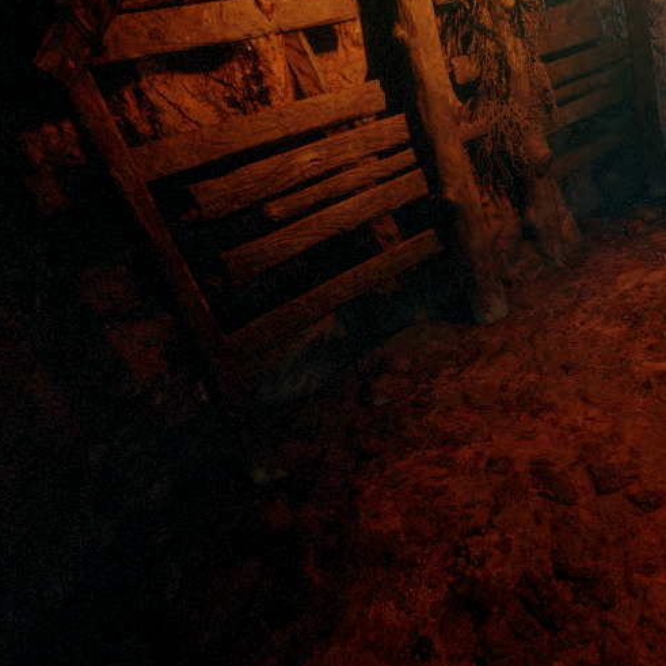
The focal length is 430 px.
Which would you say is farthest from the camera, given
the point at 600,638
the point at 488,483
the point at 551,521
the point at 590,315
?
the point at 590,315

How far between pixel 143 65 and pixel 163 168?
0.68m

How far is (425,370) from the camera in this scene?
3.89 m

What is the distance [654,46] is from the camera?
608cm

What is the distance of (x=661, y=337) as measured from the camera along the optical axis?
9.92 feet

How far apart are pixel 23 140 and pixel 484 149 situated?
386 cm

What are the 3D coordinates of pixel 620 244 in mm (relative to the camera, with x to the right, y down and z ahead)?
(3090, -956, 4554)

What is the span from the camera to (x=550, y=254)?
14.9 feet

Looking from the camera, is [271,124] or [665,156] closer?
[271,124]

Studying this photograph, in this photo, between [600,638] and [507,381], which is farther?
[507,381]

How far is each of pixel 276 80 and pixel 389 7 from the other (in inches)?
45.6

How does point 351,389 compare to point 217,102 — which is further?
point 351,389

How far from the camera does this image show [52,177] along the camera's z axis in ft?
7.97

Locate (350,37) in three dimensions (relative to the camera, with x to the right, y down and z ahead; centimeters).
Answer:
(15, -251, 353)

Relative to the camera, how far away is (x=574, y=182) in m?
5.79

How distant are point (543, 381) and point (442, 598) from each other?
1.87 m

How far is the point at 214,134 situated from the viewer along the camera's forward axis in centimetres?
284

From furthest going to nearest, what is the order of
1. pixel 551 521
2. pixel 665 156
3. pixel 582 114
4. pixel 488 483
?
1. pixel 665 156
2. pixel 582 114
3. pixel 488 483
4. pixel 551 521

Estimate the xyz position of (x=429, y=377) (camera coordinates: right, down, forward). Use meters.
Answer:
(0.84, 0.38, 3.78)

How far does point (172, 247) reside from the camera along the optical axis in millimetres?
2621

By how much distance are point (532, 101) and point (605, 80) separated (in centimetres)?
215

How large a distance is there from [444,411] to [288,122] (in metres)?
2.37

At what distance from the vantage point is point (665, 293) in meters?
3.33
